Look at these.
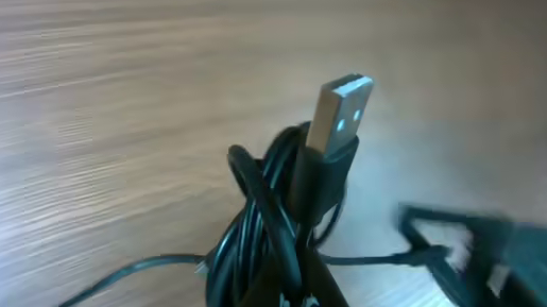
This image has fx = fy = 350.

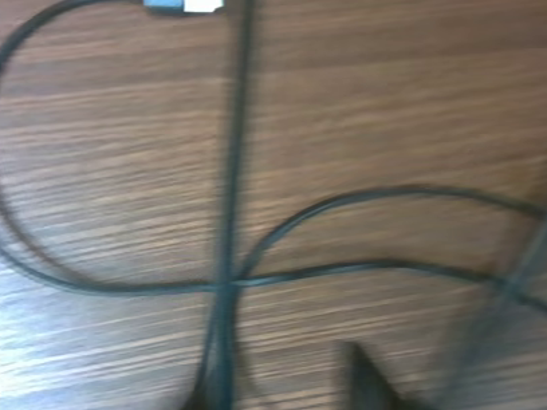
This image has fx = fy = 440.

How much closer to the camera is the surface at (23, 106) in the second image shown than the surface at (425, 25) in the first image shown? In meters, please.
0.250
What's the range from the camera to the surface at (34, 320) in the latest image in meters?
0.167
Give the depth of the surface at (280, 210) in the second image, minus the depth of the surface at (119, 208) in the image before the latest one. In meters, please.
-0.091
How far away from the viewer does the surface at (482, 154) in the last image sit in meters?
0.169
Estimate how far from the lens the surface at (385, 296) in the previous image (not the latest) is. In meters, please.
0.334
